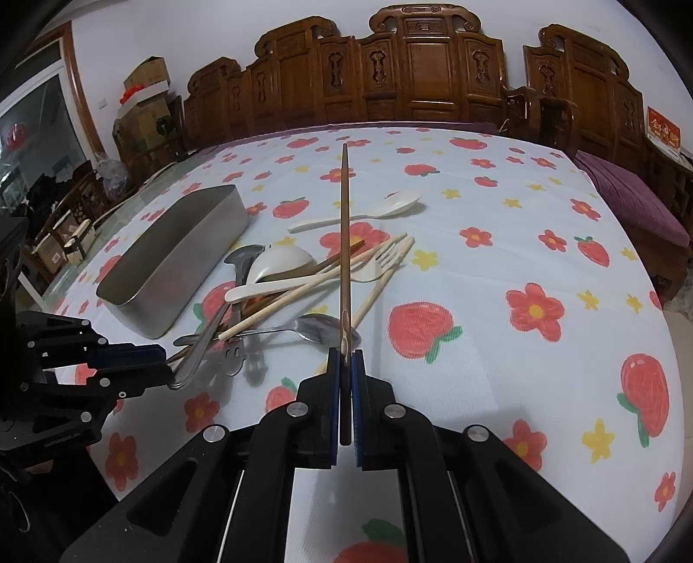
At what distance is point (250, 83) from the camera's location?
1.17 metres

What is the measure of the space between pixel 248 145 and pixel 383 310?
2.484 feet

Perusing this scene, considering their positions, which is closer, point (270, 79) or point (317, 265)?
point (317, 265)

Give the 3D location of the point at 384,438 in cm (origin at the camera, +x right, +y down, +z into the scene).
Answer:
(1.2, 4.4, 7.2)

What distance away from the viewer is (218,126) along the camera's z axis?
1.42 m

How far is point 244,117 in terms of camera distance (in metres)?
1.32

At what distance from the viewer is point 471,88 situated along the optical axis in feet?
2.68

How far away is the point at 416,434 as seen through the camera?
0.07 meters

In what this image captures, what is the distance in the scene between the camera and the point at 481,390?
0.14m

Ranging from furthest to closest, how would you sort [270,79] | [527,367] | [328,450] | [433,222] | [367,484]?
[270,79] > [433,222] > [527,367] > [367,484] > [328,450]

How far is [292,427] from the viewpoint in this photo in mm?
71

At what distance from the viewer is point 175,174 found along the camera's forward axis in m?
0.72

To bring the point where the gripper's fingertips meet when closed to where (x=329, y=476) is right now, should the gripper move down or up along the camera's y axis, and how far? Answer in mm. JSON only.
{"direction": "down", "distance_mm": 68}

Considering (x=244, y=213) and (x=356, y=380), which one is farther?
(x=244, y=213)

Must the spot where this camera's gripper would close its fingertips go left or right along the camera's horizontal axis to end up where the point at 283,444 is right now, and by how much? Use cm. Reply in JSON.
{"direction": "left", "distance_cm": 1.8}

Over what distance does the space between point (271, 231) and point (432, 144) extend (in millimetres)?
363

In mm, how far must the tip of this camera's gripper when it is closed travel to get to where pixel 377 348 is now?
54

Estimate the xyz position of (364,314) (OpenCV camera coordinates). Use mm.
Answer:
(15, 17, 200)

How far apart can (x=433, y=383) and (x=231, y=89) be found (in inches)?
74.72

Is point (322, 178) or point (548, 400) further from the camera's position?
point (322, 178)

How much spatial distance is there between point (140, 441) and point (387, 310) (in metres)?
0.23

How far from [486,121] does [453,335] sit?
1.18m

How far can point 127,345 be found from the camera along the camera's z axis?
133 mm

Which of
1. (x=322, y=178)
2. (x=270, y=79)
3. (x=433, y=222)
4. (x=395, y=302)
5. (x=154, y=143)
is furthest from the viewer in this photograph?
(x=154, y=143)

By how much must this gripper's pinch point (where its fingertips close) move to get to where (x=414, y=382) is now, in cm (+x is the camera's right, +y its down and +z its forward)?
(4.3, 2.0, 2.8)

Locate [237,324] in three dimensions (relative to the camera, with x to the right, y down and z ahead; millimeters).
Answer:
(-79, 24, 184)

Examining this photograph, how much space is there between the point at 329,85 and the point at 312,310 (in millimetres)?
1358
